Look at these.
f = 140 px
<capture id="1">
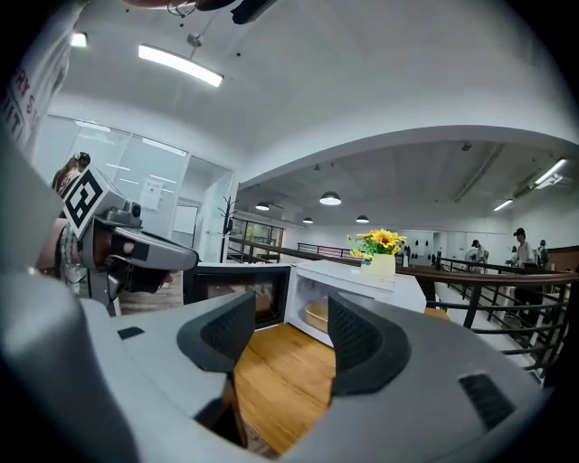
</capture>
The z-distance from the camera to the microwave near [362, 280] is 0.35 metres.
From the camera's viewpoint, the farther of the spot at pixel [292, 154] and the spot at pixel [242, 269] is the spot at pixel [292, 154].
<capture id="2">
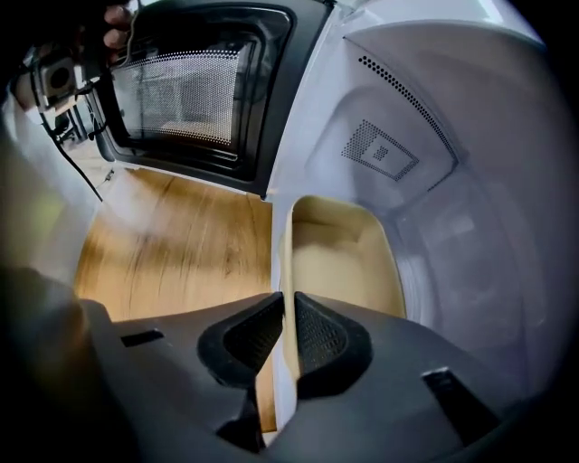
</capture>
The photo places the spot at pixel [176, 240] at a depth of 0.15 metres.
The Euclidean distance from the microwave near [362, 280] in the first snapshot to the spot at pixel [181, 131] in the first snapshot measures 3.51 metres.
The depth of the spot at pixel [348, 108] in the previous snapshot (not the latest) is 1.21 metres.
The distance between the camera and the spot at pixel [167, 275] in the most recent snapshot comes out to 0.13 metres.
